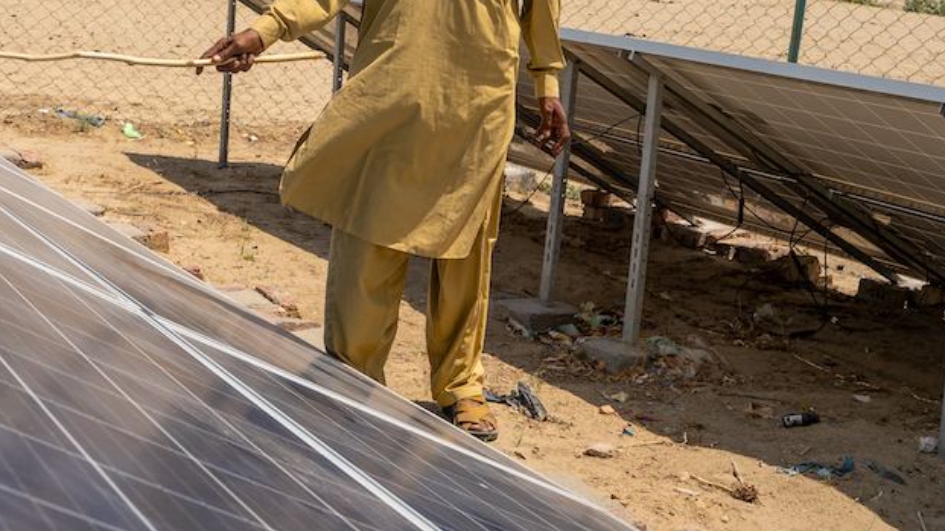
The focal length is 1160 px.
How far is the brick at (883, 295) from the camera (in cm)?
669.5
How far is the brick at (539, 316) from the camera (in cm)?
587.1
